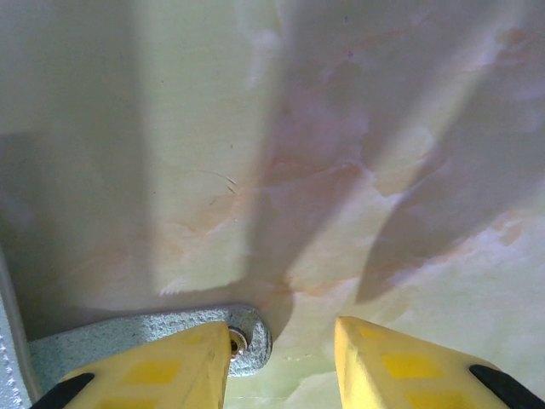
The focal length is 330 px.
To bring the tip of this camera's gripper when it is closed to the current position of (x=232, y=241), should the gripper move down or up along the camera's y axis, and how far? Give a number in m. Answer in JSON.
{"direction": "up", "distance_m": 0.026}

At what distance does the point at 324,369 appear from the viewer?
102 mm

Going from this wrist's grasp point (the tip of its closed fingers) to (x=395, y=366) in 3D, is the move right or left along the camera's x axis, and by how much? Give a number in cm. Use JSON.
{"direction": "right", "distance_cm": 2.3}

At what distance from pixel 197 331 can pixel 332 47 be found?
7.9 centimetres

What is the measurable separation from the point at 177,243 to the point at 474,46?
0.095m

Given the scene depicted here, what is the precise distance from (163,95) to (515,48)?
0.304 feet

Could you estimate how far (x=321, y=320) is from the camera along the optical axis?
0.323 ft

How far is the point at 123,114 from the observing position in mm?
85

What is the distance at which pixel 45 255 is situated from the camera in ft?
0.300

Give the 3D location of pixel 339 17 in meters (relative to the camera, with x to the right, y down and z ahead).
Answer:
(0.016, -0.047, 0.083)

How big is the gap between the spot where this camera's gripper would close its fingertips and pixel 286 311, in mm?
7

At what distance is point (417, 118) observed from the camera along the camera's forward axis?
8.8cm

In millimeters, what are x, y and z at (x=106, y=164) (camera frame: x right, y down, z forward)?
(-45, -11, 88)

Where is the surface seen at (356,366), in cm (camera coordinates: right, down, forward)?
(1.7, 3.4, 7.0)

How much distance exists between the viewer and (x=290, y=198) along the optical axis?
91 mm

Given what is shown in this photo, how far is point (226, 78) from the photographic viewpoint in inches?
3.33

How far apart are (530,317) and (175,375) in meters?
0.105

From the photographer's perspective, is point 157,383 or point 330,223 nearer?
point 157,383

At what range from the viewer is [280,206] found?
0.091 metres

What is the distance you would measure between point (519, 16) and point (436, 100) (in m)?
0.029

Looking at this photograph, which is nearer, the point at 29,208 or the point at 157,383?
the point at 157,383

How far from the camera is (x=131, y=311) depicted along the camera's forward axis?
3.77 inches

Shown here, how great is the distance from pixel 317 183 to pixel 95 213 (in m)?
0.061

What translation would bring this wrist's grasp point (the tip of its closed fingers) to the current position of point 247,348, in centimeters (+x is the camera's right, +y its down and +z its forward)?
(-1.0, 0.6, 0.6)
